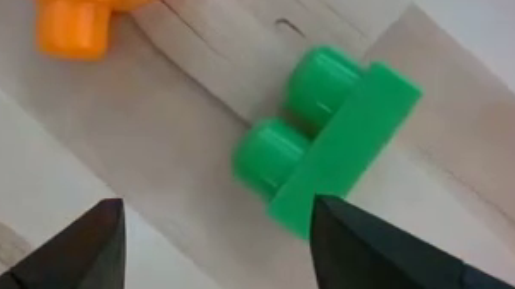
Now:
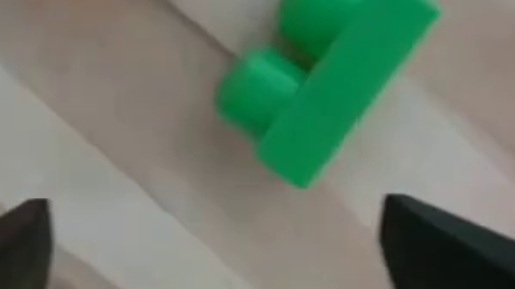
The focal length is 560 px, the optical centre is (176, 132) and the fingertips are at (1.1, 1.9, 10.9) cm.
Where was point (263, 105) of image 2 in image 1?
[273, 168]
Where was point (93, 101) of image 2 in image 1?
[126, 163]
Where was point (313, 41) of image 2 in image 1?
[316, 116]
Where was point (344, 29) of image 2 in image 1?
[342, 106]
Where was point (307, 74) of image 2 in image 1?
[310, 142]
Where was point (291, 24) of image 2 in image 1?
[297, 101]
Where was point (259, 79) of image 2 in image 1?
[269, 146]
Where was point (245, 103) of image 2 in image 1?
[257, 166]
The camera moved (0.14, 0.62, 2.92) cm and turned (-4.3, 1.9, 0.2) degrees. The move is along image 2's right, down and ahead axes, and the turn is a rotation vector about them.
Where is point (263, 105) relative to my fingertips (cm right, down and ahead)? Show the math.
In image 1: (273, 168)
Lens distortion: small
With the camera's turn undone = (273, 168) rotated by (4.3, -1.9, -0.2) degrees = (254, 126)
Shift in y = 126 - 105 = 21 px
Pixels from centre = 126 - 132 = -6 px
Depth = (focal length · move down - pixels from centre · move ahead) / shift = (560 · 0.62 - (-6) · 2.92) / 21 = (347.2 - (-17.52)) / 21 = 364.72 / 21 = 17.4 cm
Right of the camera = (x - centre x) · depth / focal length = (263 - 176) · 17.4 / 560 = 2.7 cm
Down from the camera = (y - centre y) · depth / focal length = (105 - 132) · 17.4 / 560 = -0.8 cm
Offset = (right, down, depth) - fingertips = (2.7, -0.8, 17.4) - (1.1, 1.9, 10.9) = (1.6, -2.7, 6.5) cm
Between the fingers? no
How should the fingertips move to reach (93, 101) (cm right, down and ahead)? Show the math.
In image 1: (126, 163)
Lens distortion: small
With the camera's turn undone = (126, 163) rotated by (4.3, -1.9, -0.2) degrees = (107, 121)
Shift in y = 121 - 101 = 20 px
Pixels from centre = 121 - 132 = -11 px
Depth = (focal length · move down - pixels from centre · move ahead) / shift = (560 · 0.62 - (-11) · 2.92) / 20 = (347.2 - (-32.12)) / 20 = 379.32 / 20 = 19.0 cm
Right of the camera = (x - centre x) · depth / focal length = (93 - 176) · 19.0 / 560 = -2.8 cm
Down from the camera = (y - centre y) · depth / focal length = (101 - 132) · 19.0 / 560 = -1.1 cm
Offset = (right, down, depth) - fingertips = (-2.8, -1.1, 19.0) - (1.1, 1.9, 10.9) = (-3.9, -3.0, 8.1) cm
Between the fingers? no
